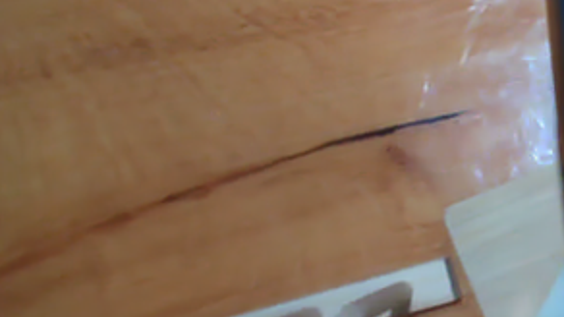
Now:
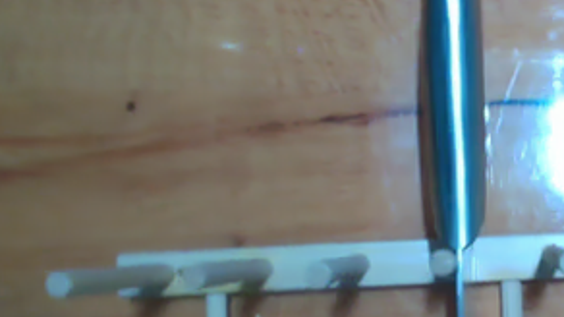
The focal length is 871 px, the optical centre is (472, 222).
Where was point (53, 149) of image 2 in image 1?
out of view
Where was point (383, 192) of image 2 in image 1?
[237, 257]
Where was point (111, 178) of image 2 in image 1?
out of view
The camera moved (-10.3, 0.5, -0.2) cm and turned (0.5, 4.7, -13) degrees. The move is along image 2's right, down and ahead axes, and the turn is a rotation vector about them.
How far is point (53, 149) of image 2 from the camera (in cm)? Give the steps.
Same point in image 1: out of view, so can't triangulate
Estimated depth ≈ 40.4 cm
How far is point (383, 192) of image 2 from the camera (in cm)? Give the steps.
Same point in image 1: (237, 257)
Lens distortion: small
With the camera's turn undone = (237, 257) rotated by (-0.5, -4.7, 13) degrees = (156, 202)
Shift in x = 156 - 383 = -227 px
Pixels from centre = 156 - 472 = -316 px
Depth = (focal length · move right - pixels from centre · move ahead) / shift = (871 · (-10.3) - (-316) · (-0.2)) / (-227) = (-8971.3 - 63.2) / (-227) = -9034.5 / (-227) = 39.8 cm
